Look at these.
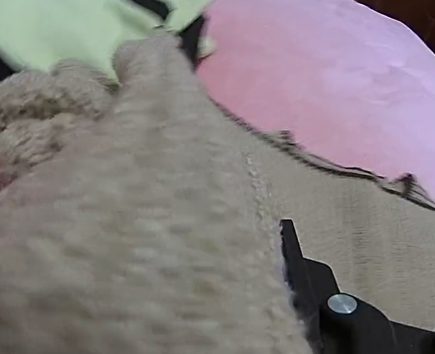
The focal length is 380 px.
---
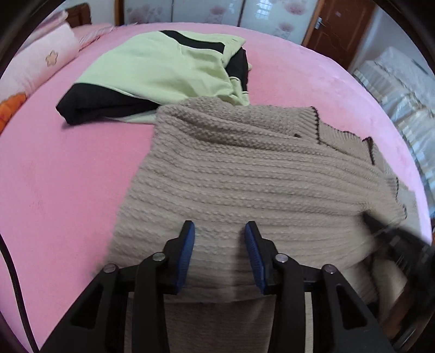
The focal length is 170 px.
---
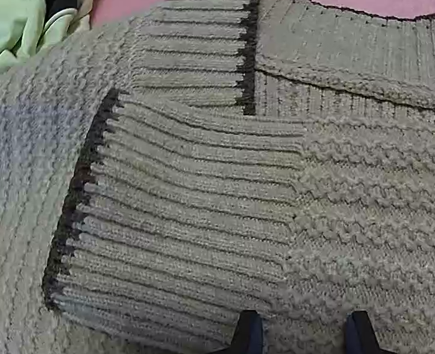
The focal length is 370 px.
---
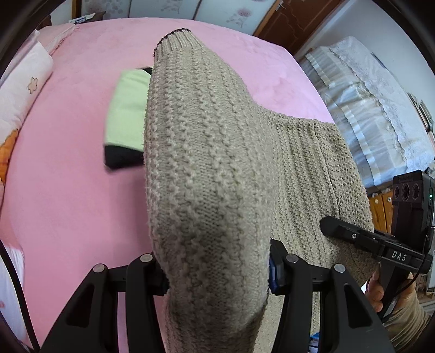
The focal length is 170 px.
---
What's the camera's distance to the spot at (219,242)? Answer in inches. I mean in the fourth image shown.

2.4 inches

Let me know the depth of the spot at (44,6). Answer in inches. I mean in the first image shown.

11.8 inches

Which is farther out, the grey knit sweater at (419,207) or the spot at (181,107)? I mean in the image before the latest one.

the spot at (181,107)

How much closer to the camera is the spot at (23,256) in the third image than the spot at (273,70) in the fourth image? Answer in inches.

23.8 inches

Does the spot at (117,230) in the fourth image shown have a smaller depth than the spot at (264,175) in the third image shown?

no

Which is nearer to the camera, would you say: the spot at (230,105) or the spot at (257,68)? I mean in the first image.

the spot at (230,105)

